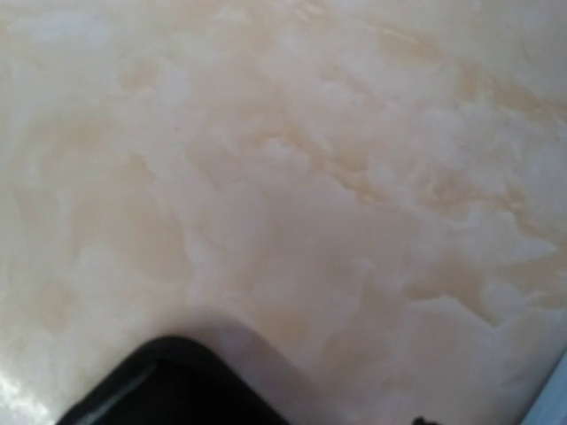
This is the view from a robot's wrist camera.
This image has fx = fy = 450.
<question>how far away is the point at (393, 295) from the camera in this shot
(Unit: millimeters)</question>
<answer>It's about 112 mm away.</answer>
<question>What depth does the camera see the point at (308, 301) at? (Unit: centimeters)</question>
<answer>It's roughly 11.1 cm from the lens.</answer>
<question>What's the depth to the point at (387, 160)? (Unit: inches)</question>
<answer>4.4 in from the camera.</answer>
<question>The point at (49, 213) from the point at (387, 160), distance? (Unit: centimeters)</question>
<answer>Looks like 8.8 cm.</answer>
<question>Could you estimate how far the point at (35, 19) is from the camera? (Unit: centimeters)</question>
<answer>Around 10.9 cm.</answer>
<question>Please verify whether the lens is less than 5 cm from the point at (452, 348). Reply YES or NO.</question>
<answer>NO</answer>
